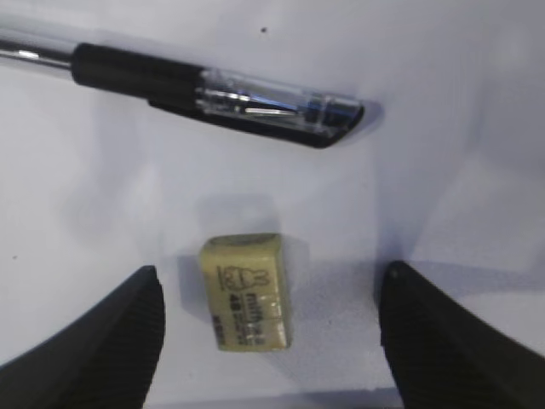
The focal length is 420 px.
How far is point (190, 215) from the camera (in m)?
0.120
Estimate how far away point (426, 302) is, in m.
0.092
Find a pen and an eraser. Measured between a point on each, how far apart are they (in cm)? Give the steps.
Pen: pixel (214, 95), depth ≈ 9.7 cm
Eraser: pixel (248, 290), depth ≈ 11.2 cm
Difference in the image plane ≈ 5.0 cm
Depth difference = 11.2 − 9.7 = 1.5 cm
Distance = √(difference in the image plane² + depth difference²) = √(5.0² + 1.5²) = 5.2 cm
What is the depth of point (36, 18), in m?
0.104
